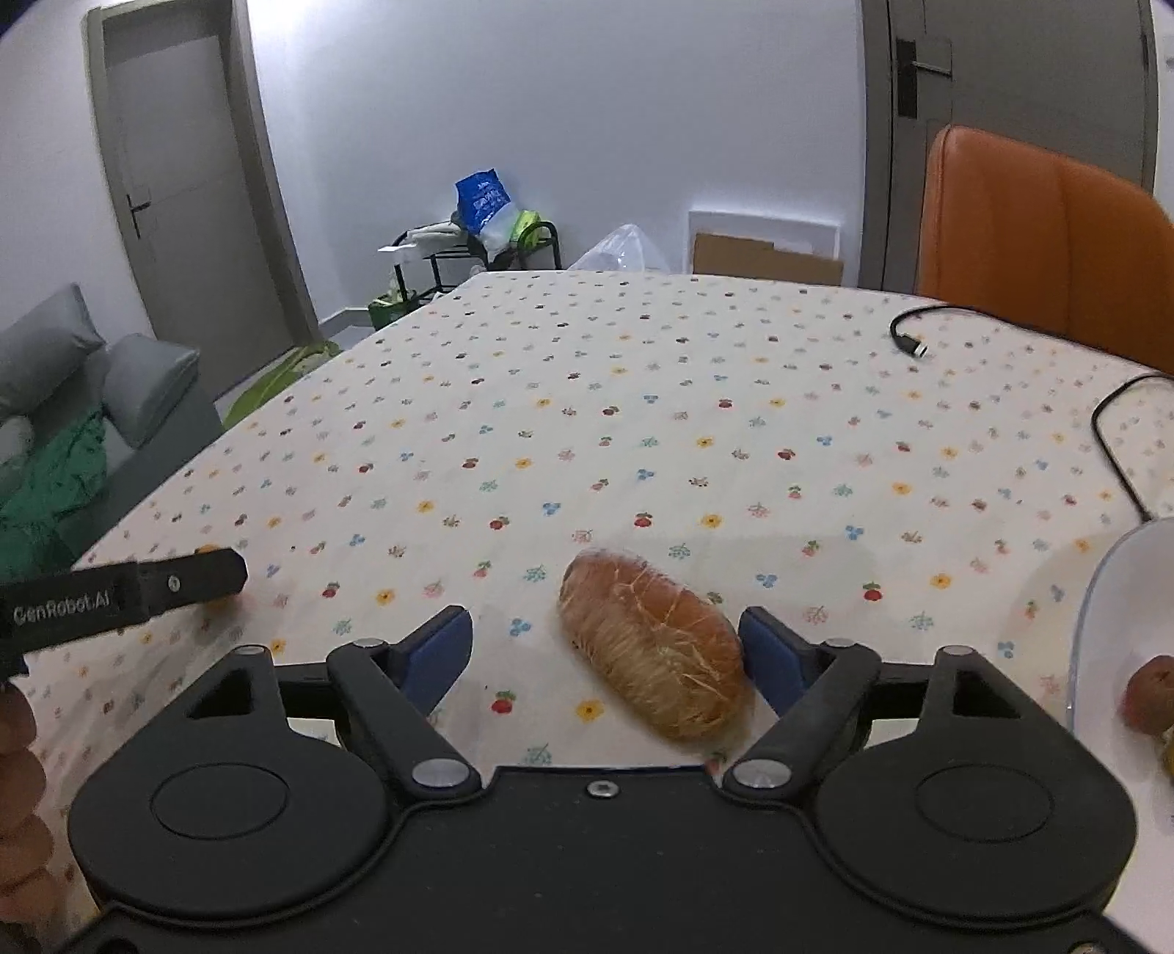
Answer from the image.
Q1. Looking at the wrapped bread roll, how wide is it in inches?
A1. About 1.5 in.

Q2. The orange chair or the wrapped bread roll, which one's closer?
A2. The wrapped bread roll.

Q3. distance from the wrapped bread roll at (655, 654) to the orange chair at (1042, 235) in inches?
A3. About 22.7 in.

